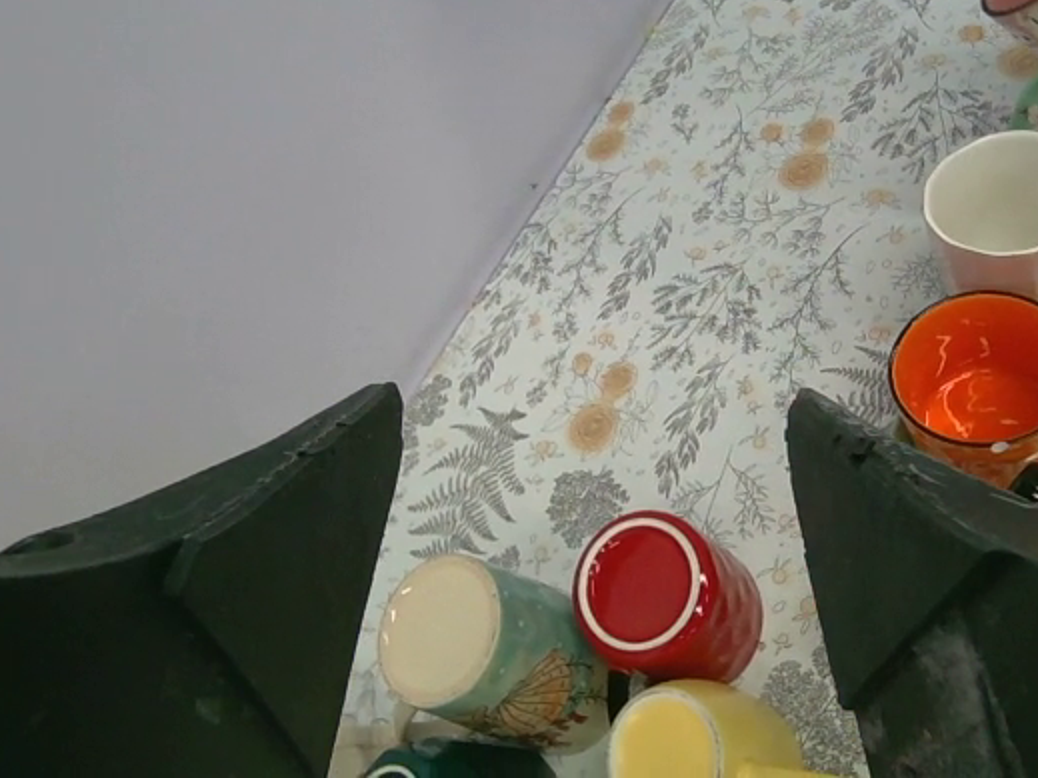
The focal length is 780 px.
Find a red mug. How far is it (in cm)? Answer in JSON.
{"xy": [665, 599], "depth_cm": 40.1}
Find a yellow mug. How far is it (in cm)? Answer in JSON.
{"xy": [683, 729], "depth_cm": 34.7}
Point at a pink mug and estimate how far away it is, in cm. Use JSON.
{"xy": [1021, 213], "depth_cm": 43.5}
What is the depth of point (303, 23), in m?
0.536
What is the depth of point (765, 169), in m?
0.640
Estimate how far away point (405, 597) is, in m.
0.405
